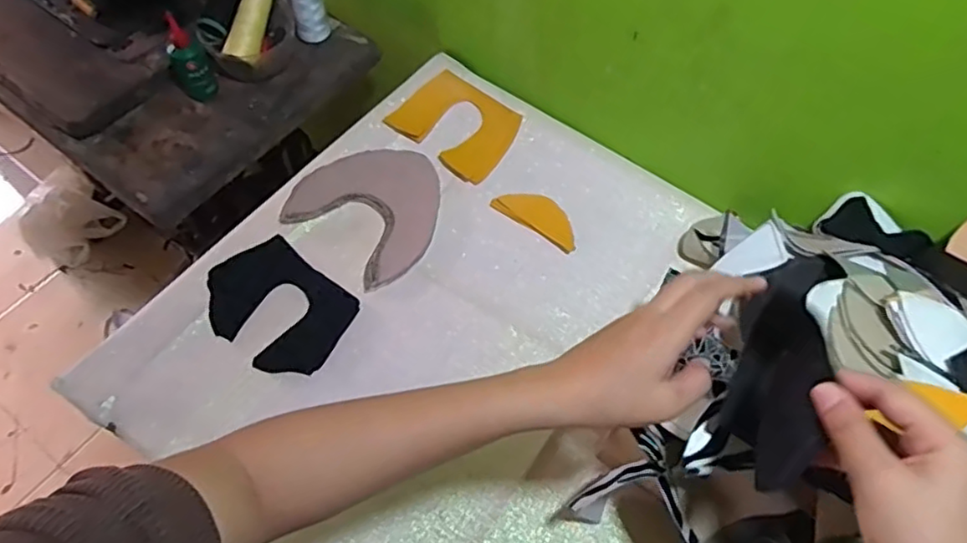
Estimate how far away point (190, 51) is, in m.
0.791
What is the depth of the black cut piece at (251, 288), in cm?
70.2
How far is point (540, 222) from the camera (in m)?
0.764
